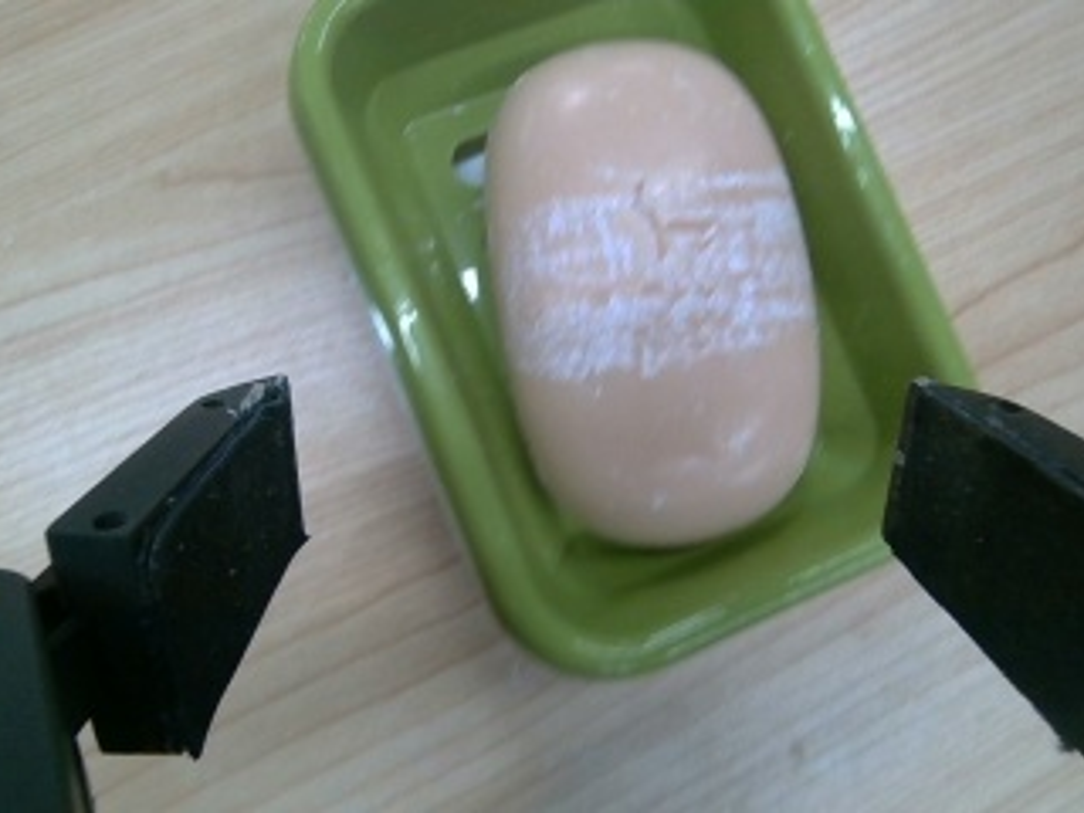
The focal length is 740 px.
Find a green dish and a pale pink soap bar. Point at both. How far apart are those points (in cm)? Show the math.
Green dish: at (404, 62), depth ≈ 13.9 cm
Pale pink soap bar: at (645, 228), depth ≈ 12.3 cm
Offset across the image ≈ 5.6 cm
Depth offset = 13.9 − 12.3 = 1.6 cm
Distance = √(offset across the image² + depth offset²) = √(5.6² + 1.6²) = 5.8 cm
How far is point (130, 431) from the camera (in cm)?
14.8
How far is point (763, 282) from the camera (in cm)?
12.5
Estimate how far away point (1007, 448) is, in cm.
7.7
